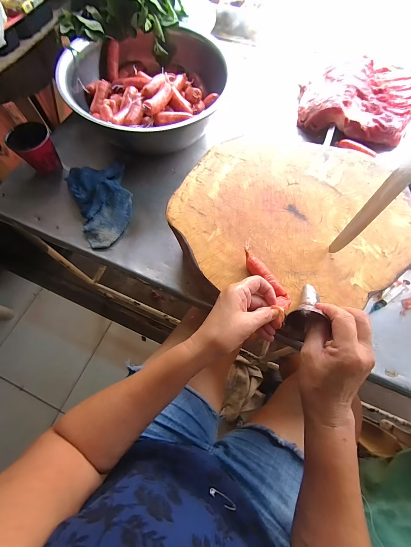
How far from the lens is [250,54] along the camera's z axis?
0.757m

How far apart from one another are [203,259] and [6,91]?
2.324 ft

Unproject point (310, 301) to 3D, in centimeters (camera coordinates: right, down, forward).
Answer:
(13.9, 3.8, 32.9)

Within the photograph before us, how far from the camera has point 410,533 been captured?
0.442 meters

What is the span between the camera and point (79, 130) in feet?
2.058

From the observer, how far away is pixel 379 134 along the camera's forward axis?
0.588 m

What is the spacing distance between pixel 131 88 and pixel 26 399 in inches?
51.19

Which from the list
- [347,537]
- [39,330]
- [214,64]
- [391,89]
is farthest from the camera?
[39,330]

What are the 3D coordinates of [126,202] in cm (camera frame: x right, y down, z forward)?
(-16.9, -15.3, 53.2)

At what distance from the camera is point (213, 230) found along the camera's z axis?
0.425 meters

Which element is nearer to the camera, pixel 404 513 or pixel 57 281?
pixel 404 513

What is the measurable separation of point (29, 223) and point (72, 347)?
0.713 meters

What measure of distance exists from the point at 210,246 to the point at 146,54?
602mm

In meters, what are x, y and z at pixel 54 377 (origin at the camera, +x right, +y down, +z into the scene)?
(-0.630, 0.436, 1.037)

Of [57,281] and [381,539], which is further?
[57,281]

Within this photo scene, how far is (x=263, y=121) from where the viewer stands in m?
0.683

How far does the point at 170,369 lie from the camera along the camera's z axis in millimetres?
297

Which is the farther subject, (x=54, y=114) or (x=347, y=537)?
(x=54, y=114)

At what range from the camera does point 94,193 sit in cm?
52.8

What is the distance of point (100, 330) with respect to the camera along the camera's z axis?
3.587 ft

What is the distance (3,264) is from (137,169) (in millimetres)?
961

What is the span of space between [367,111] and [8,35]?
2.620 ft

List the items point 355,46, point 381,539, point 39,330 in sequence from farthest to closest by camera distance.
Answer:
point 39,330 → point 355,46 → point 381,539
